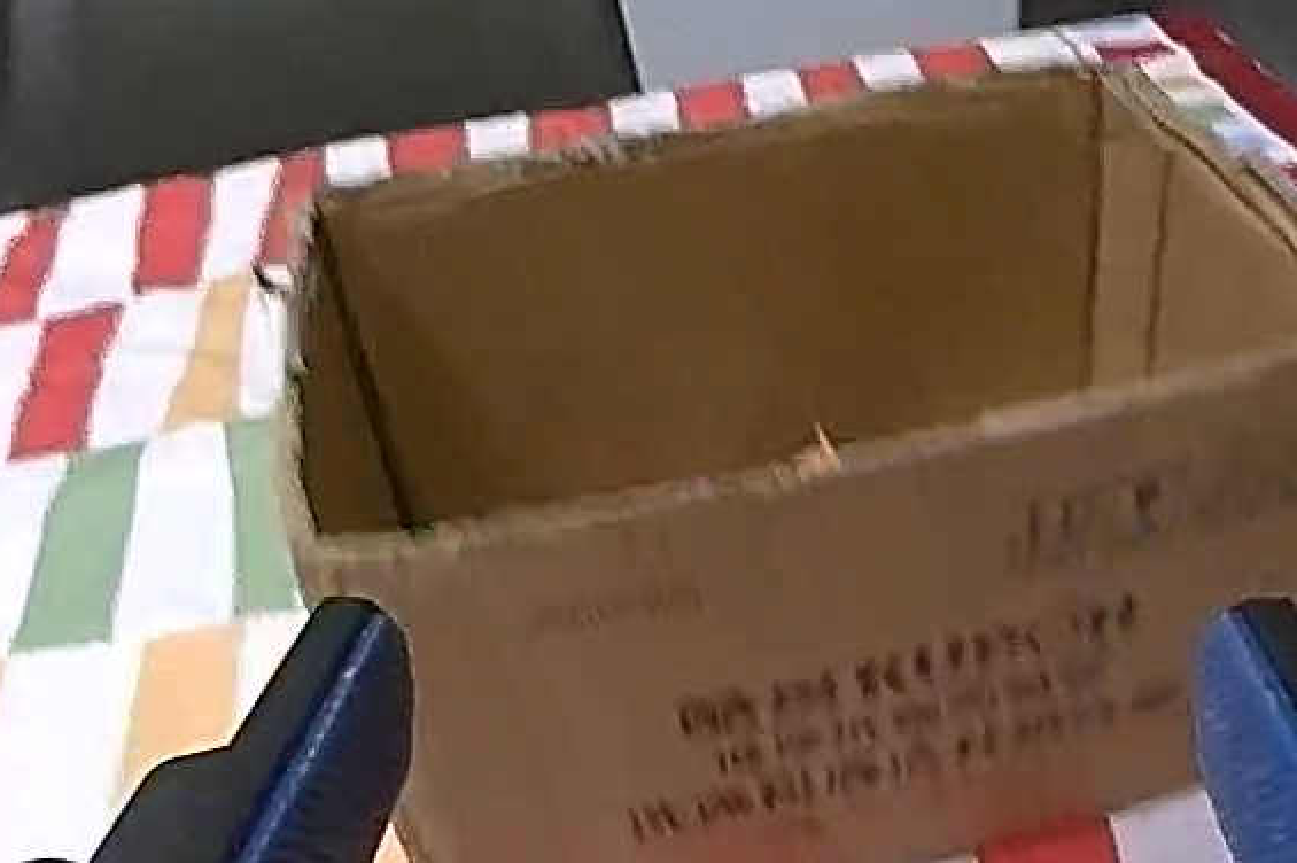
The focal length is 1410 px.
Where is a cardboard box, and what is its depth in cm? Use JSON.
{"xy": [800, 494], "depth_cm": 25.6}
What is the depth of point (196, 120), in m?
0.776
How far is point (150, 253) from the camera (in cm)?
62.8
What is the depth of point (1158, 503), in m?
0.283
